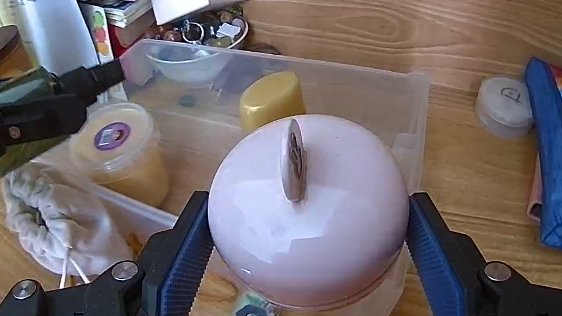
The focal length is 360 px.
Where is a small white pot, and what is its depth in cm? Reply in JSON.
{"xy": [506, 102], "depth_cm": 30.3}
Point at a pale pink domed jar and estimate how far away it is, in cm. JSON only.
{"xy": [308, 249], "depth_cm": 8.5}
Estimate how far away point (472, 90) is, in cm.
35.5
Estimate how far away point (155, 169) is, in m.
0.24
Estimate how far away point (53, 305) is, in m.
0.06
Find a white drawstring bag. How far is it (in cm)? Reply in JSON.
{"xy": [43, 219], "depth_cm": 15.3}
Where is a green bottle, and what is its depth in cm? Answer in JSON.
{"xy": [26, 90], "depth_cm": 14.4}
